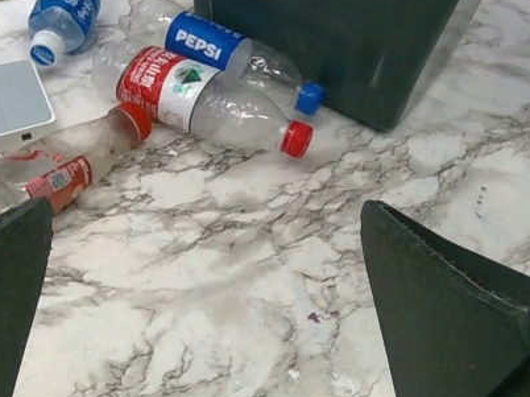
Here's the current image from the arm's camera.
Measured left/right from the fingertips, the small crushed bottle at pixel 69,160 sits 11.8 cm left.
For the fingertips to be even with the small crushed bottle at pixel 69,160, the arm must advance 16.9 cm.
